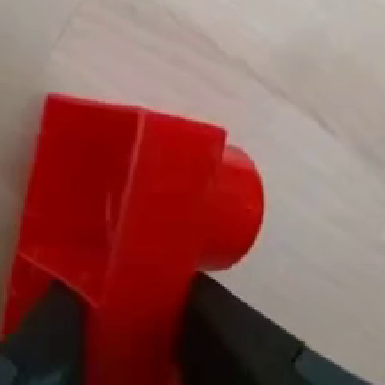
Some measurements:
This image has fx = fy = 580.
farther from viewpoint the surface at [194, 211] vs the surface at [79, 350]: The surface at [194, 211].
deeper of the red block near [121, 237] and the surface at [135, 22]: The surface at [135, 22].
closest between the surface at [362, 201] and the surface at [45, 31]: The surface at [45, 31].
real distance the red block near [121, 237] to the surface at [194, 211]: 13mm.
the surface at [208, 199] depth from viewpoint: 96mm.
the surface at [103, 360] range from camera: 88mm.
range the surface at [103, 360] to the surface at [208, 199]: 31mm.
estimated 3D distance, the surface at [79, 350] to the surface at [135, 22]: 71mm.
